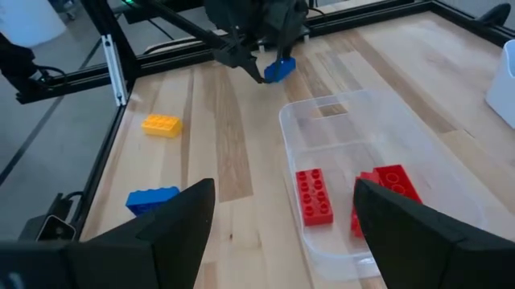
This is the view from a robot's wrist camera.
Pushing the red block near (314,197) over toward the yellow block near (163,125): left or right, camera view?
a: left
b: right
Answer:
a
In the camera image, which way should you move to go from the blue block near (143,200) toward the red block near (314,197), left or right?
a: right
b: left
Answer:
a
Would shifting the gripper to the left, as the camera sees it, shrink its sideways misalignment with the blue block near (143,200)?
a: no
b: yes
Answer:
b
